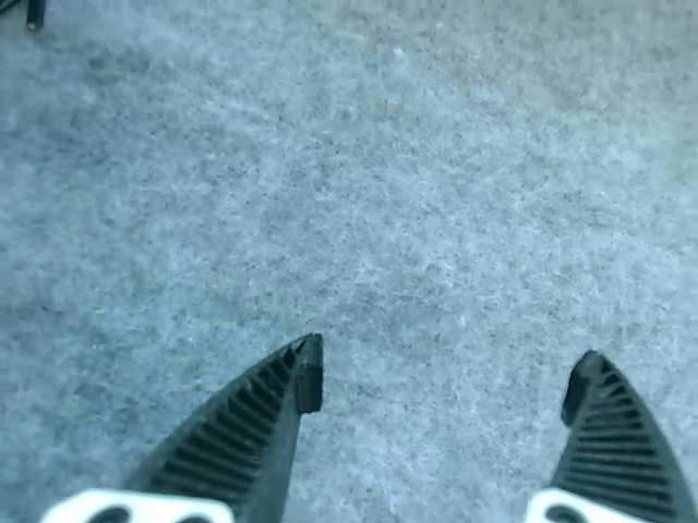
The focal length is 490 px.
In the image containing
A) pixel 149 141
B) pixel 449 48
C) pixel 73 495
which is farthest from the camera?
pixel 449 48

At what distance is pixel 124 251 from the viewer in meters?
0.156

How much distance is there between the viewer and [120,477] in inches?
5.34

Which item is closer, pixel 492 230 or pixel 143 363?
pixel 143 363

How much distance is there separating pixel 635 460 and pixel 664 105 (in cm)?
19.2

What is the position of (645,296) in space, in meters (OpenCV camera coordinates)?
(0.106, 0.013, 0.184)

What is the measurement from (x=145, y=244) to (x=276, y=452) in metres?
0.094

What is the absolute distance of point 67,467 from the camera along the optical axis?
0.441 feet

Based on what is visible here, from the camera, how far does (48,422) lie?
0.137 metres

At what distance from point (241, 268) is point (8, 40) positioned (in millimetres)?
120

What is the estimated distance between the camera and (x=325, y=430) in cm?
14.9

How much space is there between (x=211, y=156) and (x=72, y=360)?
7.8 centimetres

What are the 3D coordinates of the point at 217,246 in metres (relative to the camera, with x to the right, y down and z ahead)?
(-0.048, -0.005, 0.162)

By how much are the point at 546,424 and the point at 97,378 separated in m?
0.140

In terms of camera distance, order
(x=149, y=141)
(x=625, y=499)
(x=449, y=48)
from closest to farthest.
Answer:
(x=625, y=499), (x=149, y=141), (x=449, y=48)

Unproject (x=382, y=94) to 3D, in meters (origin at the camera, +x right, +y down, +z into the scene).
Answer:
(0.008, -0.067, 0.194)

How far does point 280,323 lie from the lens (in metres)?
0.157

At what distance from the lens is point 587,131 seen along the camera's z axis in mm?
207

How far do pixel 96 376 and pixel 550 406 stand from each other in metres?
0.142

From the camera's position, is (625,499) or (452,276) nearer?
(625,499)

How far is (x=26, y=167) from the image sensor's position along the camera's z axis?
0.160 metres

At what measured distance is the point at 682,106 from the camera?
0.223 m
